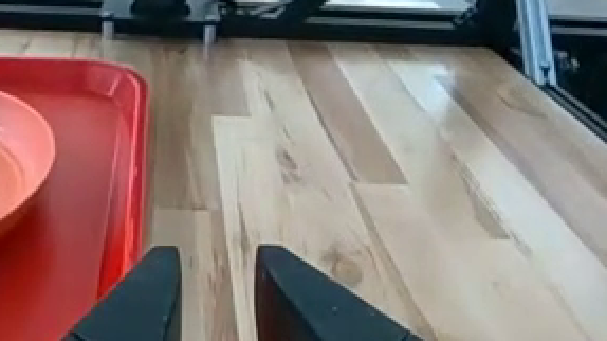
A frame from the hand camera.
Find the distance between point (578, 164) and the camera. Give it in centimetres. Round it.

57

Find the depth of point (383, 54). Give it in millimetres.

755

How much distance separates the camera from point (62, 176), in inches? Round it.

17

